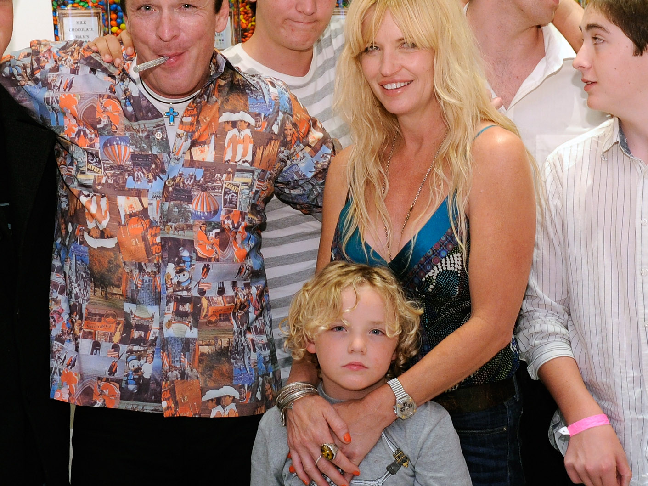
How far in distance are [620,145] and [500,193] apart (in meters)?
0.24

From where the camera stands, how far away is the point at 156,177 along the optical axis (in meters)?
1.90

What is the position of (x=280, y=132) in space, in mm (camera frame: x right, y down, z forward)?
(-80, -202, 1984)

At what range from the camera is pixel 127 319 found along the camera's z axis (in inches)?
73.9

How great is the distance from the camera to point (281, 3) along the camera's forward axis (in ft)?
7.43

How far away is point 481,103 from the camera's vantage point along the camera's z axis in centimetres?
190

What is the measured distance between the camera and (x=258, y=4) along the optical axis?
2340 mm

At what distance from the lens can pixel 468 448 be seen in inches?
74.0

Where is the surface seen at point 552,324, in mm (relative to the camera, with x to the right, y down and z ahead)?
(412, 148, 1931)

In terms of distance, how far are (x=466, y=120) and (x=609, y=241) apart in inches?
12.9

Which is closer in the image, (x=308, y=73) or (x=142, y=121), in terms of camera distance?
(x=142, y=121)

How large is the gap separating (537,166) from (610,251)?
254 millimetres

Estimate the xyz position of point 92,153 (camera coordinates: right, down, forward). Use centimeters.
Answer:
(-41, -16, 190)

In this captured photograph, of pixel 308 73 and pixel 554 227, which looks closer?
pixel 554 227

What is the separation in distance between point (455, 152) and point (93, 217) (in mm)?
641

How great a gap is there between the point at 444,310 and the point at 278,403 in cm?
33

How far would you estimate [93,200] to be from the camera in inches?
74.1

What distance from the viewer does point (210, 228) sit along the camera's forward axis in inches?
74.9

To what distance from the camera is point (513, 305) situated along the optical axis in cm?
183

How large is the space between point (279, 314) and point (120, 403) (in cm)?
51

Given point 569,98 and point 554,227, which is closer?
point 554,227
